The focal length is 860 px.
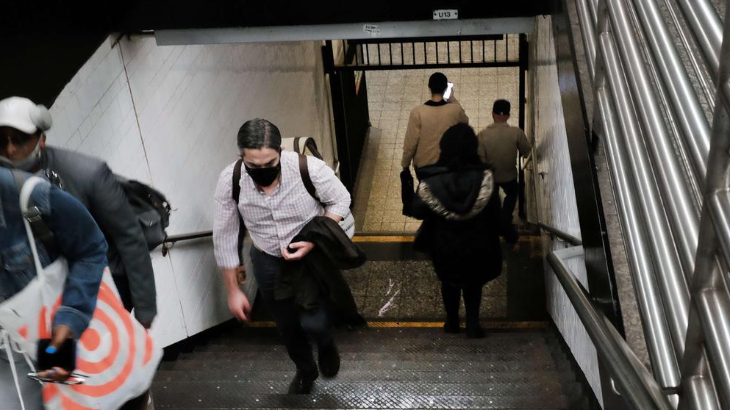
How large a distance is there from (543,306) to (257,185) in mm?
3751

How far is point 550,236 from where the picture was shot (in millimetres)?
5869

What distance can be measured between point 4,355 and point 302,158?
1.64 metres

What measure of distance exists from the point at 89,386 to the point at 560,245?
3.51m

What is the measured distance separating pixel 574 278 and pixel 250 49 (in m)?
5.05

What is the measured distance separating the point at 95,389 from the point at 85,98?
2.16m

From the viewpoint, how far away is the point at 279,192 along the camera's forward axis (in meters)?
3.73

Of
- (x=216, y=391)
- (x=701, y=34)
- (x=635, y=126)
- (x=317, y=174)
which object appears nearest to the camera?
(x=701, y=34)

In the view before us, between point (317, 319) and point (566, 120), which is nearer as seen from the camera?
point (566, 120)

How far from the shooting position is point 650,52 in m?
1.50

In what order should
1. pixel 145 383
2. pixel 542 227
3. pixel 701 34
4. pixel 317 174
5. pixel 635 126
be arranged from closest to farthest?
pixel 701 34, pixel 635 126, pixel 145 383, pixel 317 174, pixel 542 227

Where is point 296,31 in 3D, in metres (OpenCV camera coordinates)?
(-0.40, -1.02, 5.08)

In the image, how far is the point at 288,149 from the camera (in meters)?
4.83

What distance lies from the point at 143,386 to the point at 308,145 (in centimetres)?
214

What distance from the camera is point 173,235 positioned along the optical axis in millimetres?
5253

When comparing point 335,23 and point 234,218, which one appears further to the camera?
point 335,23

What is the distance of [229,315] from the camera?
20.9ft

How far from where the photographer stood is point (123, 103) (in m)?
4.71

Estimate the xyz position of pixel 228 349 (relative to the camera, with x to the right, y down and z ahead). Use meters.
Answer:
(-0.89, 0.95, 5.70)

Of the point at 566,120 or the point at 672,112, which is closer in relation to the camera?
the point at 672,112

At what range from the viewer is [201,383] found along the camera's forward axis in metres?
4.65

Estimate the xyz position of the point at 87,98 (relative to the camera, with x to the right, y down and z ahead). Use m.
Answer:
(-1.37, -0.53, 4.31)

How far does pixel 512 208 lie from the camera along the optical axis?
20.1 ft
